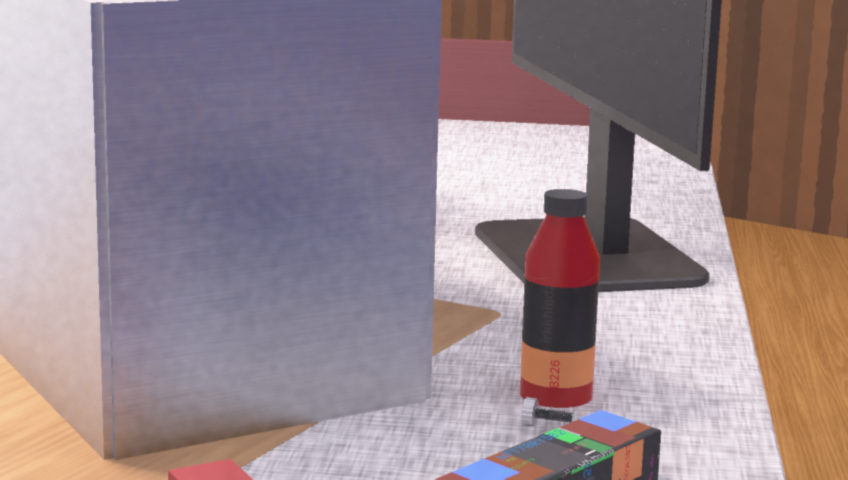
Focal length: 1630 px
the point at (136, 442) depth	1042 millimeters
camera-to-bottle @ (560, 305) distance	1125 millimeters
which nearer the bolt @ (541, 413) or the monitor @ (633, 89)	the bolt
more distant: the point at (525, 243) or the point at (319, 224)	the point at (525, 243)
the bottle @ (560, 305) / the bolt @ (541, 413) distance	77 millimeters
